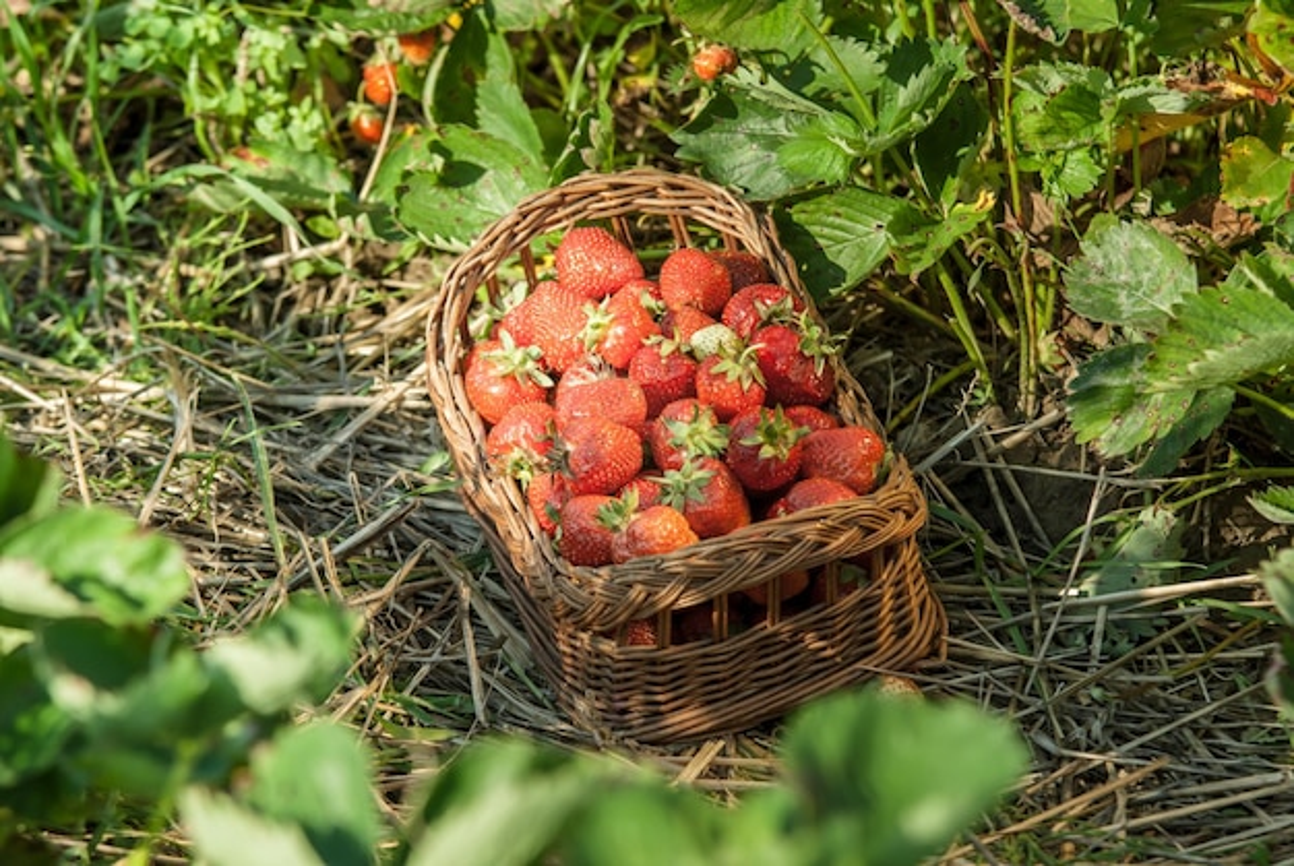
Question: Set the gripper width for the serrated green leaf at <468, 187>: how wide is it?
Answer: 55 millimetres.

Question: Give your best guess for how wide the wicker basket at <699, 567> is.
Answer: 171 millimetres.

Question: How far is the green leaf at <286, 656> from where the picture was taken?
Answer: 713 millimetres.

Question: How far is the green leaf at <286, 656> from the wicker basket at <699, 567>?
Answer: 274 millimetres.

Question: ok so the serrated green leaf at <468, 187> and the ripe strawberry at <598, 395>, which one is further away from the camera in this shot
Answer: The serrated green leaf.

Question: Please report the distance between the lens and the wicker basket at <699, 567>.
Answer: 955 millimetres.

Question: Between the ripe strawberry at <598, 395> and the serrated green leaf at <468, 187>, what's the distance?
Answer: 251 millimetres.

